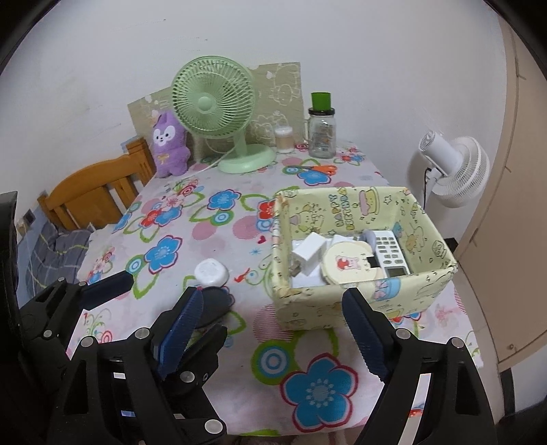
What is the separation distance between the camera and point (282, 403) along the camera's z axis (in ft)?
0.565

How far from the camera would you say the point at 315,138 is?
1.698ft

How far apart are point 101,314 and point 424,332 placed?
508 millimetres

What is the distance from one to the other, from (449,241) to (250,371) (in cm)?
147.6

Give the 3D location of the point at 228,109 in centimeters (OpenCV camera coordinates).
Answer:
(-9.4, -26.9, 39.1)

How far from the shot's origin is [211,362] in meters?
0.078

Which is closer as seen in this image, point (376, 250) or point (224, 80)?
point (376, 250)

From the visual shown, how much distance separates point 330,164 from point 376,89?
1.132 feet

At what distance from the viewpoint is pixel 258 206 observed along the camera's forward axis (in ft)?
1.390

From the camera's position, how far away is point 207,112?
39.2cm

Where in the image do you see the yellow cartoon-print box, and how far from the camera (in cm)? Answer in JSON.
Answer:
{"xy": [345, 212], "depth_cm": 28.4}

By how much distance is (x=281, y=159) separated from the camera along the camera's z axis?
57.3 centimetres

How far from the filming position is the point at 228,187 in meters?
0.497

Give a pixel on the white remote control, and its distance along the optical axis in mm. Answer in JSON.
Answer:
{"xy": [390, 253], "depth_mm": 262}

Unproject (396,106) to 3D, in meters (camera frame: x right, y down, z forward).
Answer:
(0.429, -0.441, 0.538)

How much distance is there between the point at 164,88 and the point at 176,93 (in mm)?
225

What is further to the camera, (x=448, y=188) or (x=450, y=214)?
(x=450, y=214)

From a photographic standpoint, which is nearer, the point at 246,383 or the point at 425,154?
the point at 246,383

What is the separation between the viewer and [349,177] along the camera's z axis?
466mm
